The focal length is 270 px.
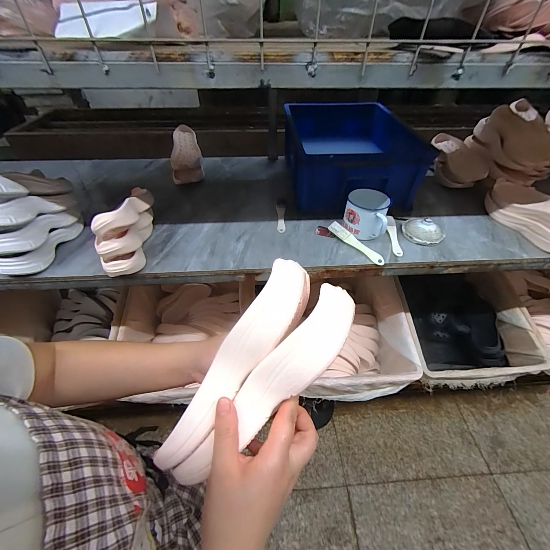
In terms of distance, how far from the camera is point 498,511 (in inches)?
40.84

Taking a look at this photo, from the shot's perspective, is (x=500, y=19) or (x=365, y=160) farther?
(x=365, y=160)

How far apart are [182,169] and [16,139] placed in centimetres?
158.8

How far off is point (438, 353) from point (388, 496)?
602 mm

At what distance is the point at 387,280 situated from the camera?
1205mm

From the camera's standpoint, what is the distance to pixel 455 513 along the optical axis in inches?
40.48

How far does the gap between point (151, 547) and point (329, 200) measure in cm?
70.8

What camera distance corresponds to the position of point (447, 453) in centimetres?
116.5

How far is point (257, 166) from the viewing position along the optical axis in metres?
1.004

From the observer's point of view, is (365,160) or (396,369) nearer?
(365,160)

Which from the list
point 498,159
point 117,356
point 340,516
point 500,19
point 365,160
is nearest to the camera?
point 117,356

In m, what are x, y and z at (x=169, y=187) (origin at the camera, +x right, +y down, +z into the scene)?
(-0.361, -0.301, 0.919)

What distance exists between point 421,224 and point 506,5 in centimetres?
39.4

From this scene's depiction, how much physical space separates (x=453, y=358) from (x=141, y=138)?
2.063 m

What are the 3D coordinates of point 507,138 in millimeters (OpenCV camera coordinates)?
(798, -470, 918)

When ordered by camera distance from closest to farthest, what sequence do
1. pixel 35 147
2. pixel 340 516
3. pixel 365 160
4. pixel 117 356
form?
1. pixel 117 356
2. pixel 365 160
3. pixel 340 516
4. pixel 35 147

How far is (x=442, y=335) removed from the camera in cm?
111.2

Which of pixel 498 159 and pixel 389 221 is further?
pixel 498 159

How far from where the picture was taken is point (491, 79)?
14.70 inches

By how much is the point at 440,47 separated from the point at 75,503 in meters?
0.596

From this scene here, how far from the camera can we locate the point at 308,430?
26.1 cm

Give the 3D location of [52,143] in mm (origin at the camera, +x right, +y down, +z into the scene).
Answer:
(-1426, -842, 1712)

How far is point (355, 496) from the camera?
106.0 centimetres
